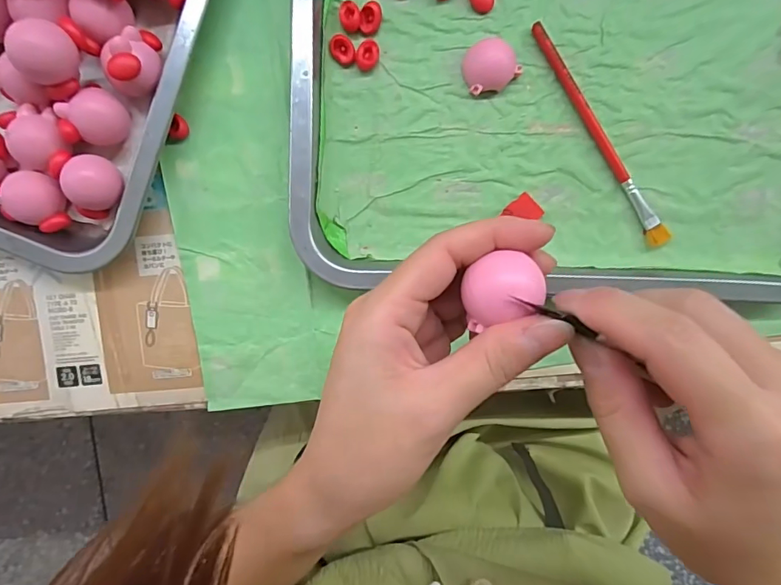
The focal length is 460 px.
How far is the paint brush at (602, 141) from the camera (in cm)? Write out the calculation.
Opposite edges: (538, 21), (662, 245)
Actual size across the line of sight ~ 14.4 cm
Size in the image = sqrt((662 - 538)**2 + (245 - 21)**2) = 256 px
Distance = focal length * actual size / size in the image = 460 * 14.4 / 256 = 25.9 cm
